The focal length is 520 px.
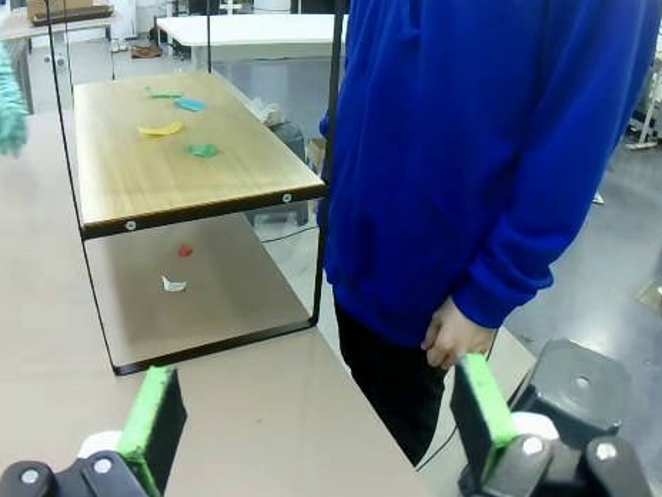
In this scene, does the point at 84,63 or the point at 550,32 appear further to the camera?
the point at 84,63

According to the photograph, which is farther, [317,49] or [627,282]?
[627,282]

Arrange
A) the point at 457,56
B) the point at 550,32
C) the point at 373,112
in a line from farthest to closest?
the point at 373,112 → the point at 457,56 → the point at 550,32

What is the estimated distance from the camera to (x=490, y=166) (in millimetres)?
508

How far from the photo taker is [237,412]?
1.387 feet

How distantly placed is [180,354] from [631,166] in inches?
150.30

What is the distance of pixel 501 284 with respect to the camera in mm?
543

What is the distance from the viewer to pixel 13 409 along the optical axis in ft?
1.255

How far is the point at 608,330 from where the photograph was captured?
71.90 inches

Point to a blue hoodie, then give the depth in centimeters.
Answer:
(494, 86), 46.6 centimeters

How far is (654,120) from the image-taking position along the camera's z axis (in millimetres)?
3924

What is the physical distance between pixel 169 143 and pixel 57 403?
0.886ft

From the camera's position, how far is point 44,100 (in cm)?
296.7

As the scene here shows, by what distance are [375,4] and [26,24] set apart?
2170 millimetres

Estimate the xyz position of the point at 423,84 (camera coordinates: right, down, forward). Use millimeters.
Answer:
(96, -167, 505)

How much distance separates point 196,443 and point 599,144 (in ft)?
1.480

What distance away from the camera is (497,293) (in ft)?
1.784

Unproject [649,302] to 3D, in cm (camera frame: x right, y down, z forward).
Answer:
(143.0, 25.1, 199.3)
